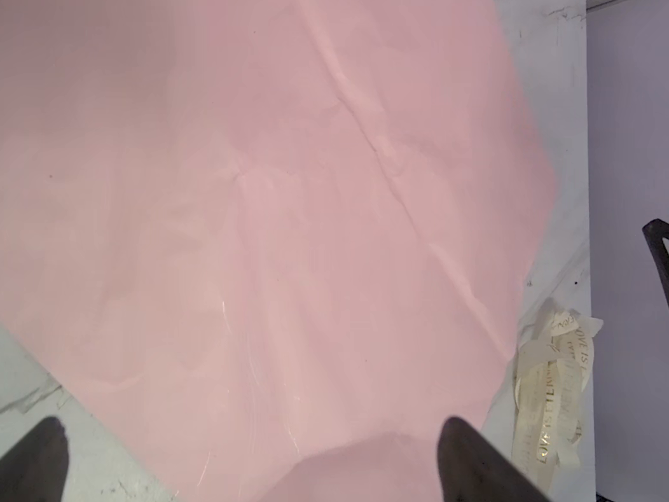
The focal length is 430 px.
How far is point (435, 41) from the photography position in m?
0.42

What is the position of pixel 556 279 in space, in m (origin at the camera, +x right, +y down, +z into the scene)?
(0.278, 0.029, 0.621)

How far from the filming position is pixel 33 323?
0.624 ft

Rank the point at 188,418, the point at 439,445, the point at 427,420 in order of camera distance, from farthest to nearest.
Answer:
the point at 427,420 → the point at 188,418 → the point at 439,445

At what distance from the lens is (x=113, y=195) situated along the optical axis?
0.21m

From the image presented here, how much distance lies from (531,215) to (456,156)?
0.566 feet

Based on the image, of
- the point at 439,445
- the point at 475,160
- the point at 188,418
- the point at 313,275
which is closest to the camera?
the point at 439,445

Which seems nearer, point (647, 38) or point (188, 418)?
point (188, 418)

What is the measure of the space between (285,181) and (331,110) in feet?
0.23

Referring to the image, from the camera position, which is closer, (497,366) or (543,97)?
(497,366)

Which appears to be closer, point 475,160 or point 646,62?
point 475,160

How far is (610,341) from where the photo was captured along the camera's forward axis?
0.75 metres

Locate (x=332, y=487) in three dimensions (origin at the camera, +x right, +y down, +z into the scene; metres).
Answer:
(-0.005, 0.159, 0.340)

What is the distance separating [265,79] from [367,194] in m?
0.12

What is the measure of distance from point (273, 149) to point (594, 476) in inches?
29.71

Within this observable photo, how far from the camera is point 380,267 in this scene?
1.210ft

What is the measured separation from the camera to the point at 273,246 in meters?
0.29

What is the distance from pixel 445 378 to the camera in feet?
1.45

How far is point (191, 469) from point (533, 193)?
1.596 feet

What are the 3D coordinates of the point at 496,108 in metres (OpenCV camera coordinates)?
(0.176, -0.151, 0.504)

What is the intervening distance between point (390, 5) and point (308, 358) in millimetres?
282

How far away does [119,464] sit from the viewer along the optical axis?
226mm

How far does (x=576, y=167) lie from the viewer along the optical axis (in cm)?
66.3
